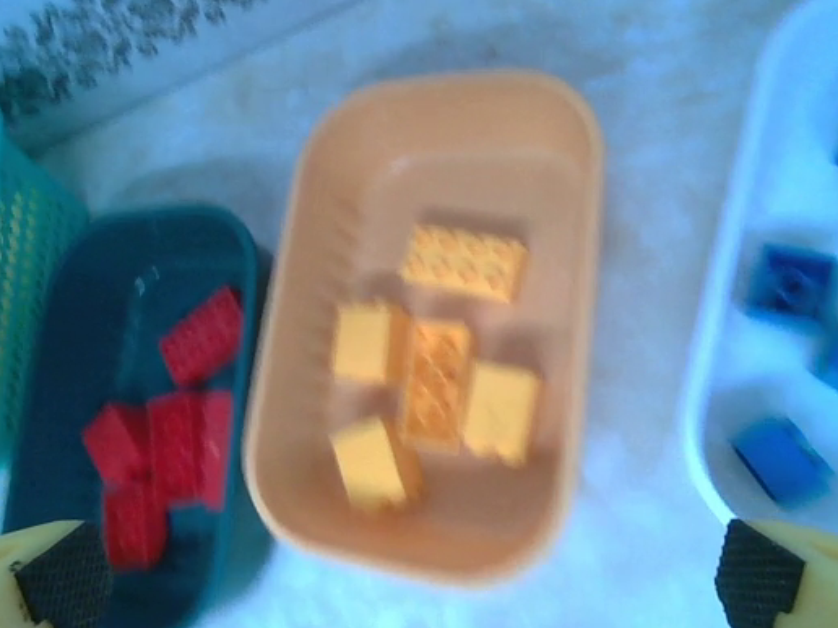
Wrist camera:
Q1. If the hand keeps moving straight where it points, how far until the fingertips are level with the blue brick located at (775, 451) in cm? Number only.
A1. 14.3

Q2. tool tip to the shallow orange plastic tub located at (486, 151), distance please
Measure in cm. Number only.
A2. 31.1

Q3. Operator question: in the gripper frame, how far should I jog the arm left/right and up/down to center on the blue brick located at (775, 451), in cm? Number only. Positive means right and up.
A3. (15.1, -9.5)

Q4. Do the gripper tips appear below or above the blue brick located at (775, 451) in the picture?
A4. below

